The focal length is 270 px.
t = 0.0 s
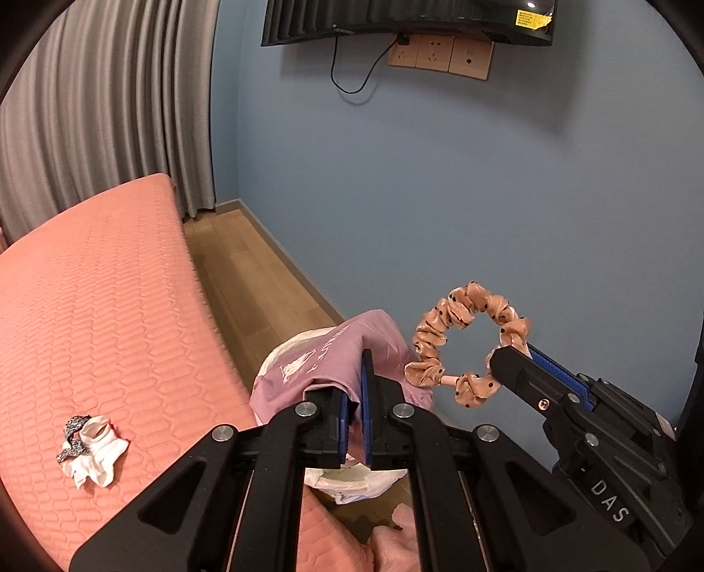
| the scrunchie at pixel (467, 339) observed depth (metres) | 0.611 |
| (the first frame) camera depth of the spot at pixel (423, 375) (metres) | 0.152 |
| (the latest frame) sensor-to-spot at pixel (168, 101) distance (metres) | 0.885 |
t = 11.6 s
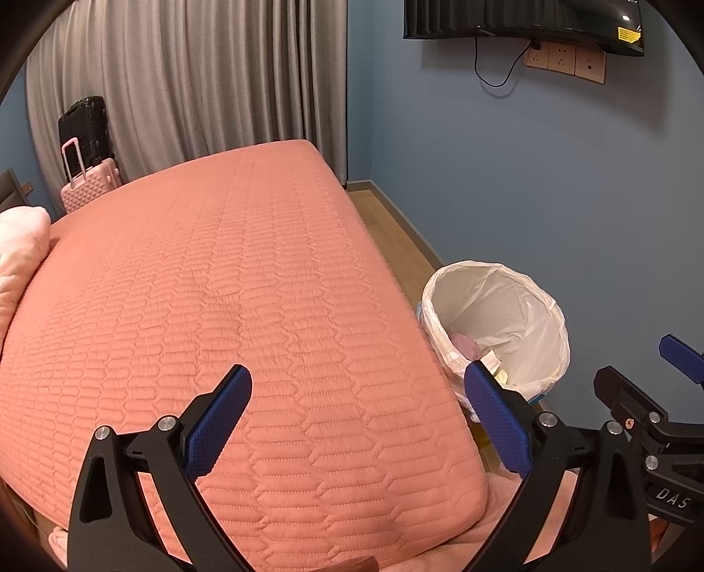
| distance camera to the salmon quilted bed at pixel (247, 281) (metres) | 0.406 |
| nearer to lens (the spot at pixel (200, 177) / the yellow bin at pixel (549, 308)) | yellow bin at pixel (549, 308) |
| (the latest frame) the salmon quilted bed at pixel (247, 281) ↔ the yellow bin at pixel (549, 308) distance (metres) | 0.491 |
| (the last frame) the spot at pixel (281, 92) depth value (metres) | 1.192 |
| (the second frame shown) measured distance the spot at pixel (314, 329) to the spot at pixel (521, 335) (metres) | 0.364 |
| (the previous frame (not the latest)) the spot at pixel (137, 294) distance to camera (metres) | 0.396 |
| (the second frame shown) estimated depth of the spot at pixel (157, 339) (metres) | 0.316 |
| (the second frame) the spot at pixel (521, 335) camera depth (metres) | 0.424 |
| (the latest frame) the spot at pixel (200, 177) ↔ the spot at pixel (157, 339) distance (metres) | 0.728 |
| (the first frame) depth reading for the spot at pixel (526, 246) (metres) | 0.417 |
